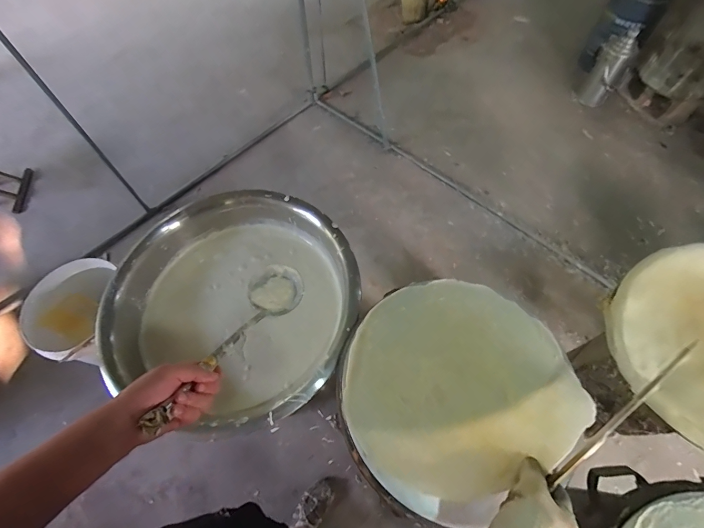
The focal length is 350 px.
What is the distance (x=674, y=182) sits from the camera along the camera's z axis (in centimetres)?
205.7

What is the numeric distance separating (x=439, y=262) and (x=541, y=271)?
1.566 ft

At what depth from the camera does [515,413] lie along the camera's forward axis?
0.544 meters

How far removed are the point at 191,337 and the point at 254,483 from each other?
0.762 metres

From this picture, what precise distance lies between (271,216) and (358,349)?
473mm

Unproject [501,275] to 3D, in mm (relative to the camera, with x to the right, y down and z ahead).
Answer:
(700, 55, 1625)

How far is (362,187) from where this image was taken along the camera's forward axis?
6.454 feet

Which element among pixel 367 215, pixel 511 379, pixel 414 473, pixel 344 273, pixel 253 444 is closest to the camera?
pixel 414 473

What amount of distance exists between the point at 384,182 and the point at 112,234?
1.601 meters

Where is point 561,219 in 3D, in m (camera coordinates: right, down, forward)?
(1.093, -0.234, 1.812)

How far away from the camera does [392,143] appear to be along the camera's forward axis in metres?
2.024

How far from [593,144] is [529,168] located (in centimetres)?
39.7

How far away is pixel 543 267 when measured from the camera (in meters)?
1.645

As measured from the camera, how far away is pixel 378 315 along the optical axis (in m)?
0.653

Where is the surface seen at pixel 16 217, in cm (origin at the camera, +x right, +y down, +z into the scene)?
(-201.0, -27.6, 209.1)

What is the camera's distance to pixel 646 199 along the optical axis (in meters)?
1.998

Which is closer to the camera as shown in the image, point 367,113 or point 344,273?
point 344,273

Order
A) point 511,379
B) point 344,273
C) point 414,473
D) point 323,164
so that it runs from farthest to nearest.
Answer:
point 323,164, point 344,273, point 511,379, point 414,473

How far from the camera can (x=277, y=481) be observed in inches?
49.97

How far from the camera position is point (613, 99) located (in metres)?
2.217

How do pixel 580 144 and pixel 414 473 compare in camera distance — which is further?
pixel 580 144

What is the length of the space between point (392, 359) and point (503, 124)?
2084mm

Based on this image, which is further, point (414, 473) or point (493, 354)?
point (493, 354)
